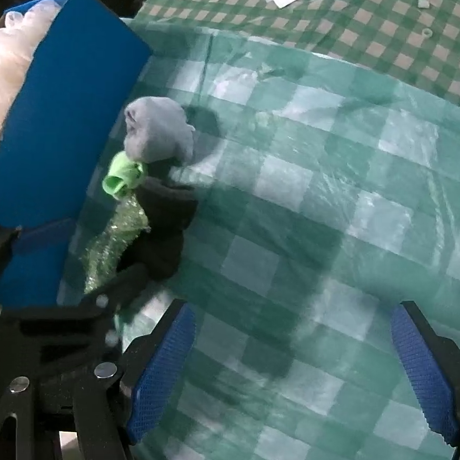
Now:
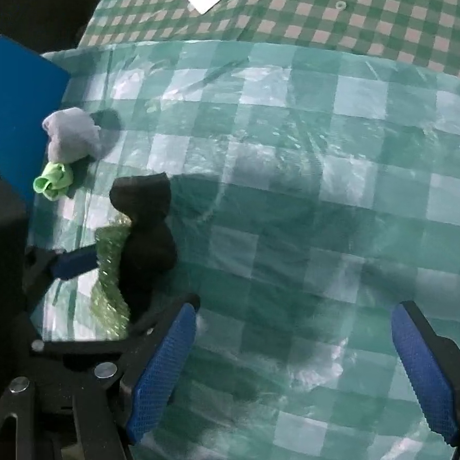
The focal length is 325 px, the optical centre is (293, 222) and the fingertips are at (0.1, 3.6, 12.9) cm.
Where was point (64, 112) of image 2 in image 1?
[154, 102]
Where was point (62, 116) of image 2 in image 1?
[153, 106]
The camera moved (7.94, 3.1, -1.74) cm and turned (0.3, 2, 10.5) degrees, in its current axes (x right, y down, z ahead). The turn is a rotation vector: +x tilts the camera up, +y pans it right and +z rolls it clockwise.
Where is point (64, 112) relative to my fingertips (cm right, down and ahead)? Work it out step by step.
Same point in image 1: (154, 102)
Lens distortion: too large to triangulate
Depth ≈ 21.6 cm
Right of the camera ≈ -19.6 cm
Down from the camera ≈ -9.3 cm
Offset = (right, down, depth) - fingertips = (-19.6, -9.3, 21.6) - (0.1, 3.6, 12.9) = (-19.7, -12.9, 8.7) cm
Would closing now pinch that exact spot? no
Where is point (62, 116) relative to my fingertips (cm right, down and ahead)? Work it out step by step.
Same point in image 1: (153, 106)
Lens distortion: too large to triangulate
Depth ≈ 21.1 cm
Right of the camera ≈ -19.3 cm
Down from the camera ≈ -8.9 cm
Offset = (right, down, depth) - fingertips = (-19.3, -8.9, 21.1) - (0.1, 3.6, 12.9) = (-19.4, -12.5, 8.2) cm
Would closing now pinch that exact spot? no
